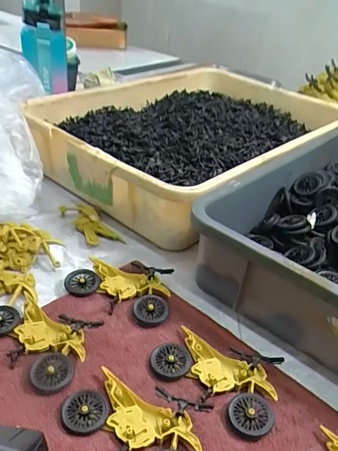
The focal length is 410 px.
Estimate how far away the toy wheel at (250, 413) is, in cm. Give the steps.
Opposite edges: (226, 416), (274, 416)
True size ≈ 4.0 cm
Apparent size = 274 - 226 = 48 px
Distance = focal length · true size / apparent size = 410 · 4.0 / 48 = 34.2 cm
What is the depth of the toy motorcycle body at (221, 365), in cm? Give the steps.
Opposite edges: (181, 325), (277, 399)
True size ≈ 11.1 cm
Apparent size = √((277 - 181)² + (399 - 325)²) = 121 px
Distance = focal length · true size / apparent size = 410 · 11.1 / 121 = 37.6 cm
